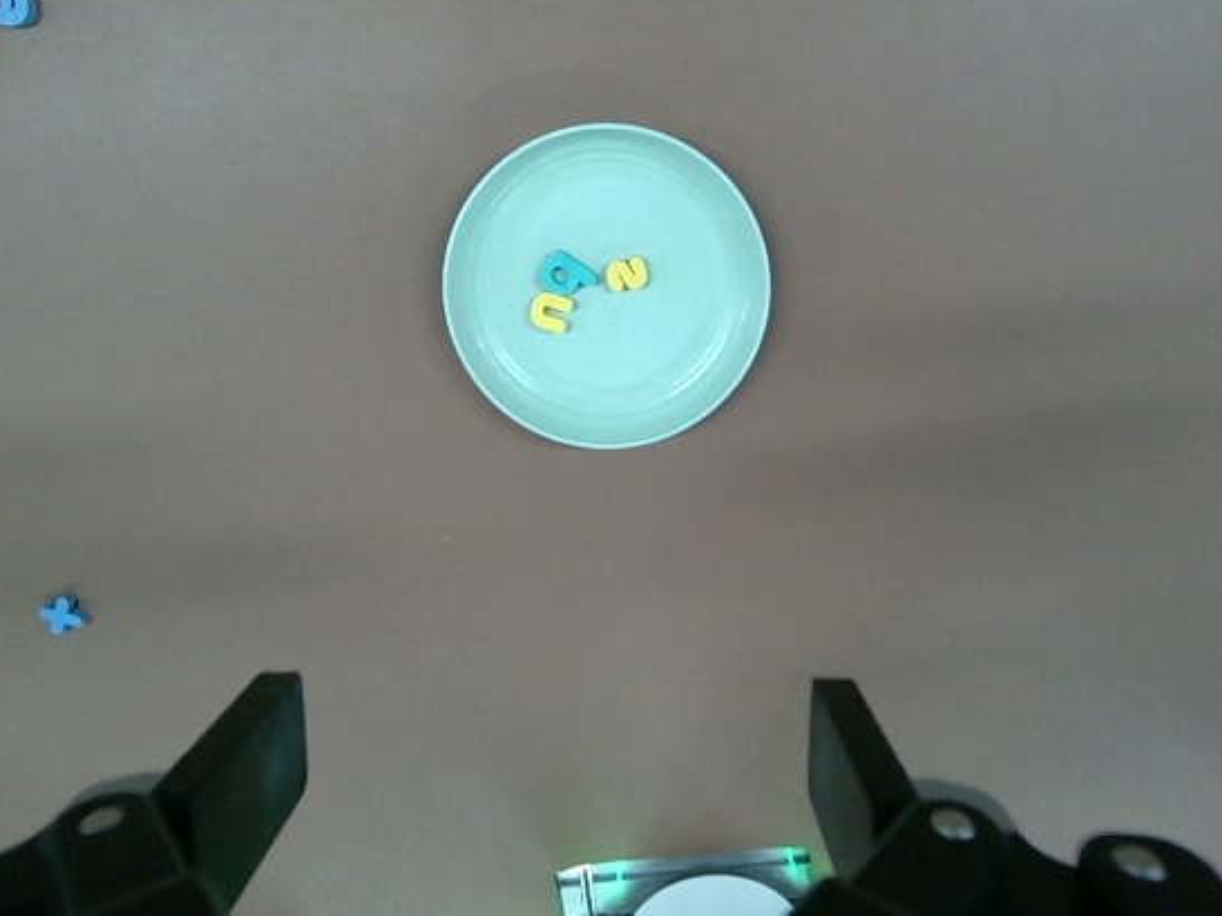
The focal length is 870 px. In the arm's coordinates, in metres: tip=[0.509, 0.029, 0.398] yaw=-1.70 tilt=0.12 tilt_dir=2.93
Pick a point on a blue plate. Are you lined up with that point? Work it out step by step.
Blue plate: pixel (648, 358)
Where the gripper would land: (604, 332)
Offset right in the image: about 0.027 m
Offset up in the image: about -0.018 m
Image right, in the arm's axes = (cos(yaw), sin(yaw)) = (cos(-1.70), sin(-1.70)) = (-0.129, -0.992)
Image up, in the arm's axes = (-sin(yaw), cos(yaw)) = (0.992, -0.129)
Move = offset right * image right + offset up * image up = 0.027 * (-0.129, -0.992) + (-0.018) * (0.992, -0.129) = (-0.021, -0.024) m
Goal = tip + move = (0.509, 0.029) + (-0.021, -0.024) = (0.488, 0.005) m
Length of the move = sqrt((-0.021)^2 + (-0.024)^2) = 0.032 m
Lined up (within 0.02 m)? 0.032 >= 0.02, so no
